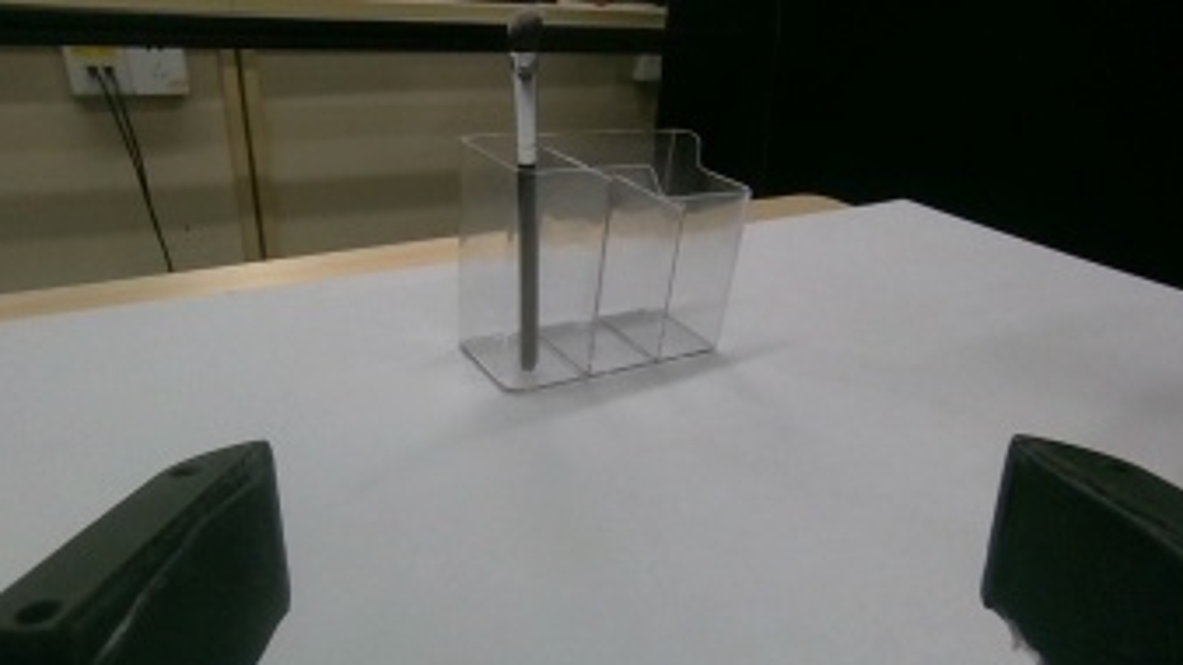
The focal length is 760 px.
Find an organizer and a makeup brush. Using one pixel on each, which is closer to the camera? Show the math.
Organizer: pixel (638, 211), depth ~ 32.6 cm
Makeup brush: pixel (526, 68), depth ~ 26.7 cm
Comparison: 26.7 < 32.6
Closer: makeup brush
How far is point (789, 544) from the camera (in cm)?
27.0
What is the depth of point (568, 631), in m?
0.227
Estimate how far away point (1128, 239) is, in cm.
96.8
